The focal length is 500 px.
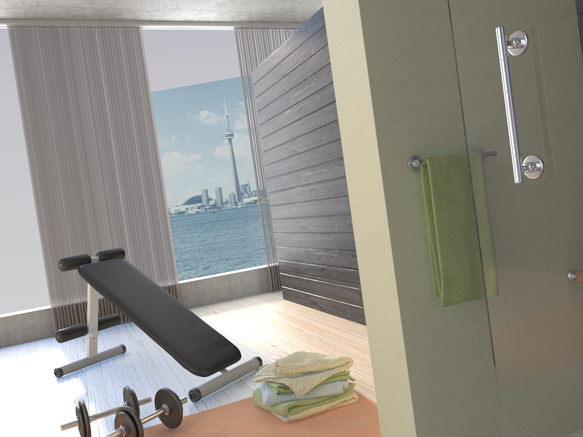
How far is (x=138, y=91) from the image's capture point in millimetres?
4728

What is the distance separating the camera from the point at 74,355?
12.2 feet

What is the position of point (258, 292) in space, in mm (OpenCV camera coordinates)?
(-345, 763, 5222)

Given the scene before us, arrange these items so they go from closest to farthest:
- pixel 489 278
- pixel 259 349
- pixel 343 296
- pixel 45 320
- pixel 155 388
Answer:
pixel 489 278
pixel 155 388
pixel 259 349
pixel 343 296
pixel 45 320

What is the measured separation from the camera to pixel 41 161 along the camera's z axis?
4.40 metres

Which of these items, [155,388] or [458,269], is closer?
[458,269]

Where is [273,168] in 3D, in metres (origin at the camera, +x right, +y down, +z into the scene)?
(-0.16, -0.45, 4.52)

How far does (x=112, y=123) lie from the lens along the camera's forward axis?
4.64 metres

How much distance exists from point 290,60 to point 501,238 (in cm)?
311

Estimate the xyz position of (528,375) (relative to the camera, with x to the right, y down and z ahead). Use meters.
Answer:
(0.50, 0.33, 1.07)

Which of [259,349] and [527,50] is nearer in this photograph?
[527,50]

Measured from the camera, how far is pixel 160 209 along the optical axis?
482cm

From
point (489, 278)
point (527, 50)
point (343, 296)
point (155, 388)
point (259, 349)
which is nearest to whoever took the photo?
point (527, 50)

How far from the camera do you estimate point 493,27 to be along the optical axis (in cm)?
102

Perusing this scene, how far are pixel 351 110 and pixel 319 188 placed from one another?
223 cm

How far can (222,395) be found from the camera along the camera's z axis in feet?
8.11

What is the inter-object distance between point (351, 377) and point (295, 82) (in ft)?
7.87

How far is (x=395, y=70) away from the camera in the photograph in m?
1.44

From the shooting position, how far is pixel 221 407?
91.4 inches

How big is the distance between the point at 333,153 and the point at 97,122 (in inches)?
93.8

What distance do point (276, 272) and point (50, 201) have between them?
2265 millimetres

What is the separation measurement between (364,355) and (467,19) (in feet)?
6.77

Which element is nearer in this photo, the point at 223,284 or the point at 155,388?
the point at 155,388
